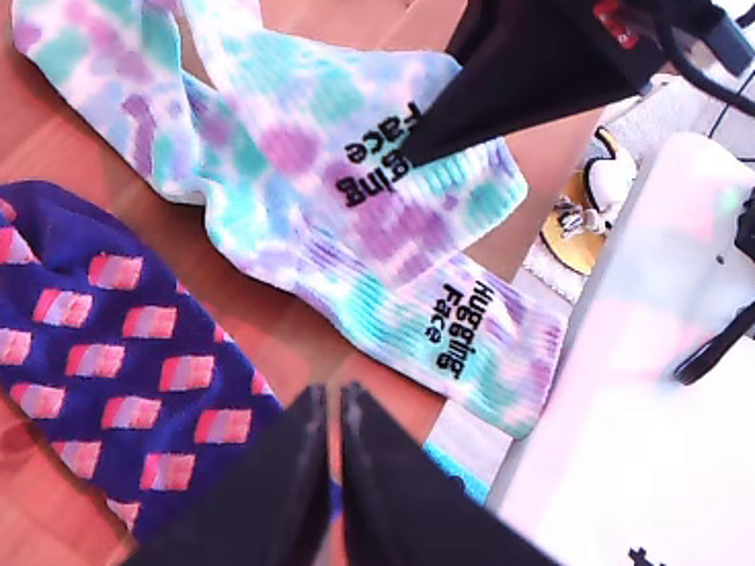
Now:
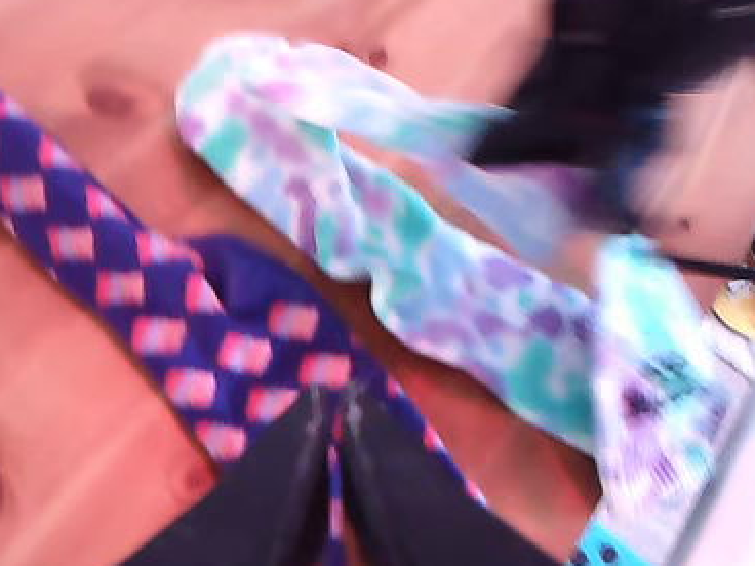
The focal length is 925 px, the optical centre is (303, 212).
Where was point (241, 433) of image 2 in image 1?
[61, 392]
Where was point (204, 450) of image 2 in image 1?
[21, 412]
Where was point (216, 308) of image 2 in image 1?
[30, 261]
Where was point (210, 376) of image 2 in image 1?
[26, 333]
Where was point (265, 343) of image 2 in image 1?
[86, 297]
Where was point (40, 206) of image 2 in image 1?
out of view
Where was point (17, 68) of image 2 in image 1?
out of view
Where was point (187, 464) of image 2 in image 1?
[3, 428]
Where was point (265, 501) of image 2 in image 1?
on the gripper
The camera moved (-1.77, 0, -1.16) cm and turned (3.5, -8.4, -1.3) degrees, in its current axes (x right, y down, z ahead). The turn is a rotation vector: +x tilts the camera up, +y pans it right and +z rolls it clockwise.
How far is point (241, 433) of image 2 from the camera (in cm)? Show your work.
In image 1: (61, 392)
Lens distortion: small
Without the rotation = (61, 392) rotated by (-3.5, 8.4, 1.3) degrees = (195, 442)
Disparity in x = 195 - 241 = -46 px
Pixels from centre = 195 - 303 = -108 px
Depth = (focal length * move right - pixels from centre * move ahead) / disparity = (925 * (-1.77) - (-108) * (-1.16)) / (-46) = (-1637.25 - 125.28) / (-46) = -1762.53 / (-46) = 38.3 cm
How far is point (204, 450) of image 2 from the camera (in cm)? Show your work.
In image 1: (21, 412)
Lens distortion: small
Without the rotation = (21, 412) rotated by (-3.5, 8.4, 1.3) degrees = (156, 459)
Disparity in x = 156 - 204 = -48 px
Pixels from centre = 156 - 303 = -147 px
Depth = (focal length * move right - pixels from centre * move ahead) / disparity = (925 * (-1.77) - (-147) * (-1.16)) / (-48) = (-1637.25 - 170.52) / (-48) = -1807.77 / (-48) = 37.7 cm
